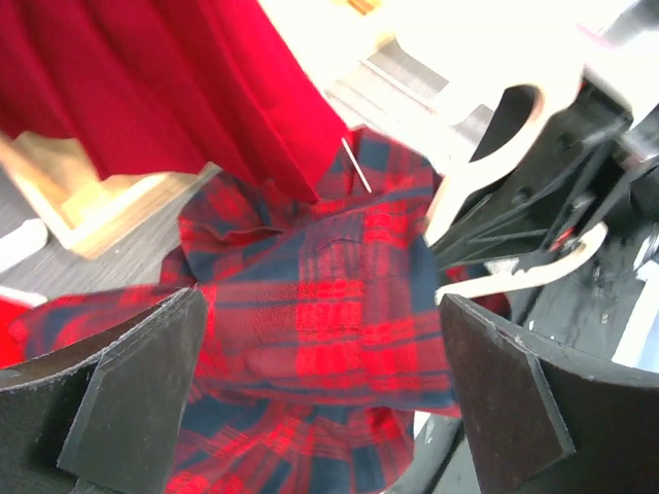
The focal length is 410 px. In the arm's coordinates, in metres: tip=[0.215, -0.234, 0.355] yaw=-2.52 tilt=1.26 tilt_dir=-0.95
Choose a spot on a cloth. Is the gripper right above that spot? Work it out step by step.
Cloth: pixel (163, 84)
Spot straight below the gripper: (325, 375)
Offset right in the picture ≈ -0.140 m
Offset up in the picture ≈ 0.225 m
Picture right, in the arm's axes = (cos(yaw), sin(yaw)) = (cos(-2.52), sin(-2.52)) = (-0.813, -0.582)
Picture up, in the arm's axes = (-sin(yaw), cos(yaw)) = (0.582, -0.813)
Move = offset right · picture right + offset up · picture up = -0.140 · (-0.813, -0.582) + 0.225 · (0.582, -0.813) = (0.245, -0.101) m
New position = tip + move = (0.215, -0.234) + (0.245, -0.101) = (0.460, -0.335) m
Length of the move = √(0.245² + (-0.101)²) = 0.265 m
Lined up (within 0.02 m)? 0.265 ≥ 0.02, so no
